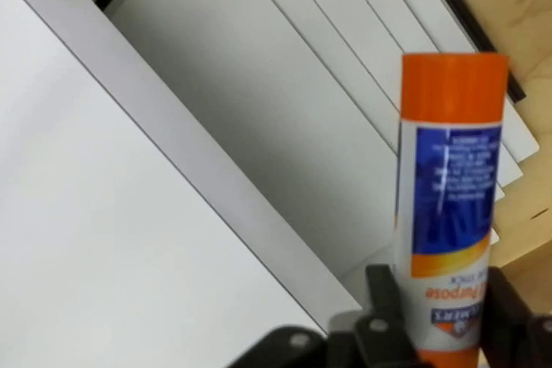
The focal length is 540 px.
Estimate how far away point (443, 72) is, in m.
0.123
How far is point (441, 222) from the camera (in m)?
0.134
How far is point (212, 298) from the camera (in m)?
0.267
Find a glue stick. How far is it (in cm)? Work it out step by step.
Location: (449, 195)
Edges: (394, 230), (491, 235)
Size in the image = sqrt((491 - 394)^2 + (235 - 230)^2) = 97 px
Real size: about 2.5 cm
Depth = focal length * real size / size in the image = 540 * 2.5 / 97 = 13.9 cm
